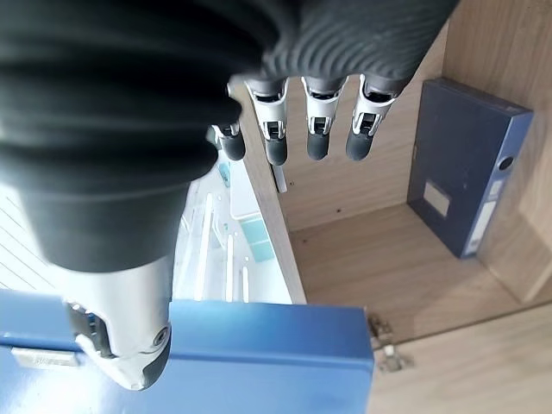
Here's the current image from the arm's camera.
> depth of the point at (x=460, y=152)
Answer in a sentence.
It's roughly 397 mm from the lens.
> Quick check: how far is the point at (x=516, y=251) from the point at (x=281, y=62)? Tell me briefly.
Close to 489 mm.
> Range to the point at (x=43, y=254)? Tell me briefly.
About 62 mm from the camera.
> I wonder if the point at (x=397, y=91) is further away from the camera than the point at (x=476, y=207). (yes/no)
No.
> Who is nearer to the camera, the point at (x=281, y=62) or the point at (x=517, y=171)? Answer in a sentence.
It's the point at (x=281, y=62).
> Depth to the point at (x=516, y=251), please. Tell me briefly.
392 mm from the camera.
